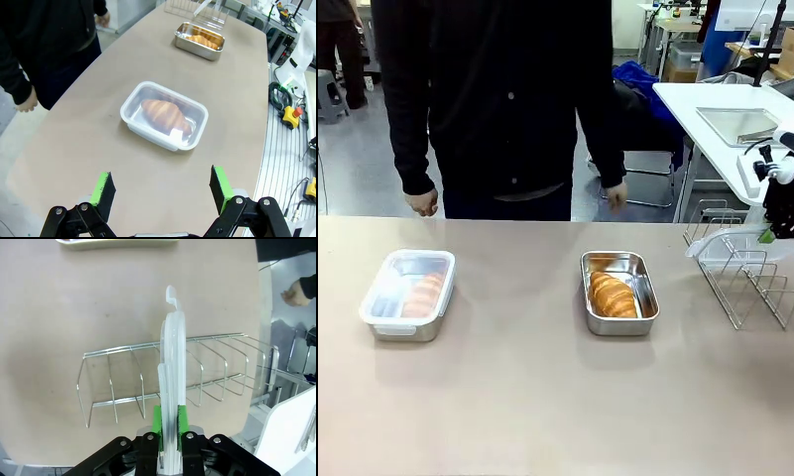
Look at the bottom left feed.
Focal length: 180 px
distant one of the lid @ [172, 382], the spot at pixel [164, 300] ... the spot at pixel [164, 300]
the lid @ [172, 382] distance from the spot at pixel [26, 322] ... 26.2 cm
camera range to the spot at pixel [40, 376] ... 26.7 cm
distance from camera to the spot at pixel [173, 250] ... 24.6 cm
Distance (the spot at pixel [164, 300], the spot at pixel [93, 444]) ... 29.2 cm
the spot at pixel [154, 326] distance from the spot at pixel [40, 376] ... 21.1 cm
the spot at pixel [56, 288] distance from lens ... 23.6 cm
